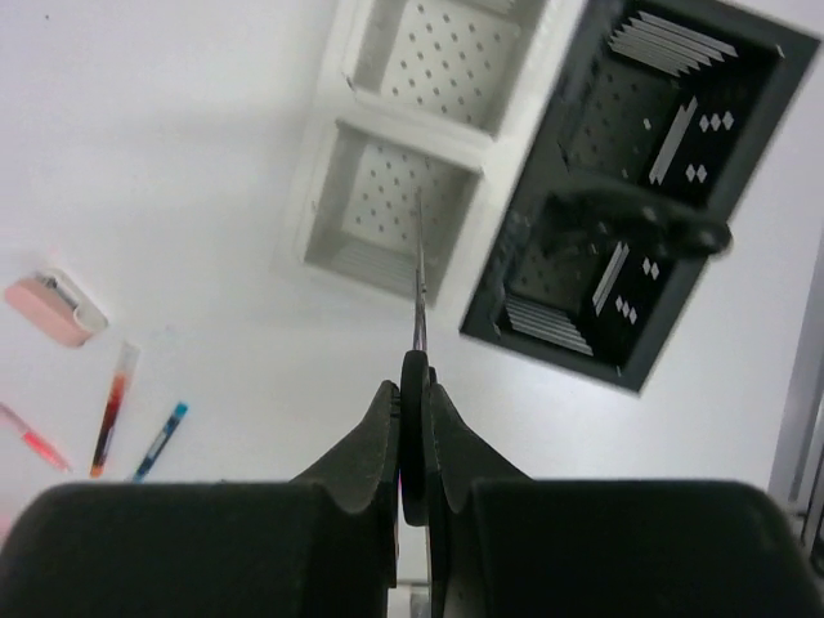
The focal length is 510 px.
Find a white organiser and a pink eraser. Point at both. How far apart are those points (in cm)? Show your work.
White organiser: pixel (326, 142), depth ≈ 24.6 cm
Pink eraser: pixel (53, 307), depth ≈ 38.7 cm
Difference in the image plane ≈ 25.0 cm
Depth difference = 38.7 - 24.6 = 14.1 cm
Distance = sqrt(difference in the image plane^2 + depth difference^2) = sqrt(25.0^2 + 14.1^2) = 28.7 cm
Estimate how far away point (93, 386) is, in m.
0.44
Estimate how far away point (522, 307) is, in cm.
34.1
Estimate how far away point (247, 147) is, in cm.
37.5
